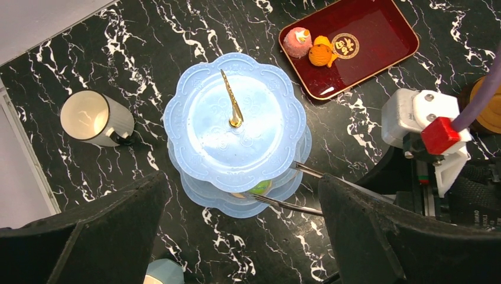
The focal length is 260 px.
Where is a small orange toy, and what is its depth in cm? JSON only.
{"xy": [322, 56], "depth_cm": 48.7}
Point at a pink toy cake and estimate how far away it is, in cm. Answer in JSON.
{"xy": [298, 44], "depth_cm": 48.6}
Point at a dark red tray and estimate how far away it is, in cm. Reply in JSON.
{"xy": [369, 19], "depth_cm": 51.7}
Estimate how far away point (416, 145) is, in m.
0.174
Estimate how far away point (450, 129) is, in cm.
15.6
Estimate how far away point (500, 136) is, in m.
0.475
